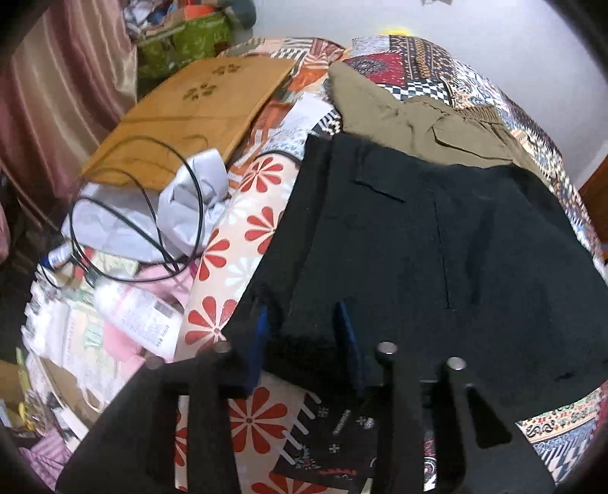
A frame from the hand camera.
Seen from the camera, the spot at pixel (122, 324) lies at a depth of 209 millimeters.
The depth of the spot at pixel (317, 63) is 616 millimeters.
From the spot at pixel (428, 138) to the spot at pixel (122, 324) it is 439 millimeters.
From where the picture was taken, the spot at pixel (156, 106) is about 371 millimeters away.
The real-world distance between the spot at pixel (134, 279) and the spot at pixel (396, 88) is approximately 531 millimeters.
